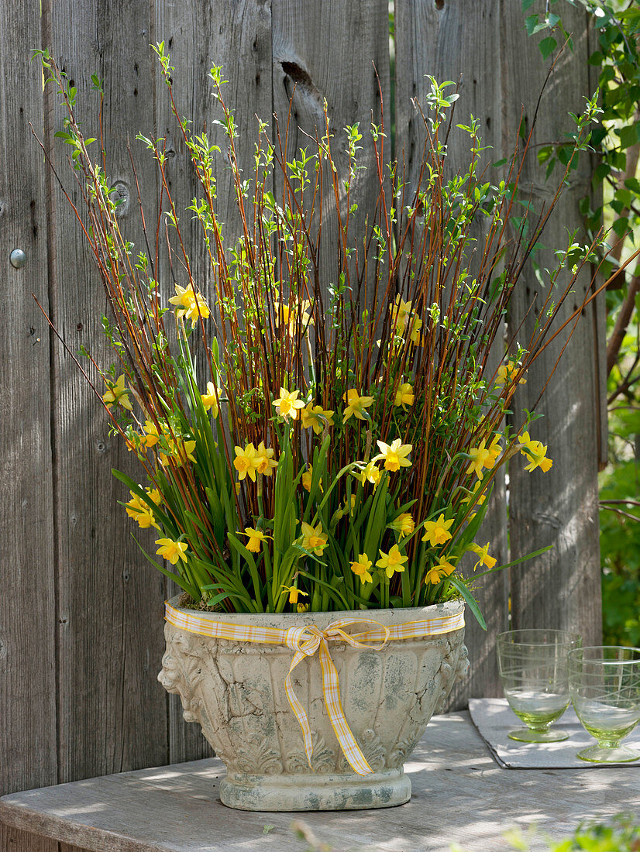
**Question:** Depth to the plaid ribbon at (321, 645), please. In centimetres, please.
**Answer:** 139.3cm or so.

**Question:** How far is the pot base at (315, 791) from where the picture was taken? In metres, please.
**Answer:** Roughly 1.426m from the viewpoint.

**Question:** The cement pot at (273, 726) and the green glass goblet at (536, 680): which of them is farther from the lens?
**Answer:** The green glass goblet is the more distant one.

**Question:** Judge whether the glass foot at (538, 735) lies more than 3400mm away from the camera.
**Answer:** no

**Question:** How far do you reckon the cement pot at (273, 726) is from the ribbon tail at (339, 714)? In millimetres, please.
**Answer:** They're about 70mm apart.

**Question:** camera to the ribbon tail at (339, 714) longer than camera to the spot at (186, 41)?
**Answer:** no

